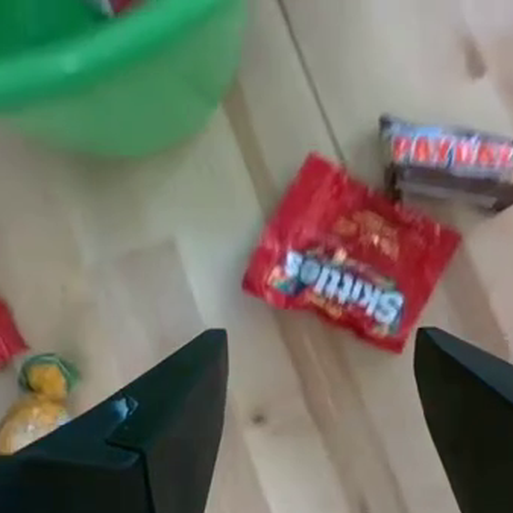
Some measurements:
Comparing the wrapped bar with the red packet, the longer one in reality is the red packet.
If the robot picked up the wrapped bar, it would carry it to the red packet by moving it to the left in the frame.
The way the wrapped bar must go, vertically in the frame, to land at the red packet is down.
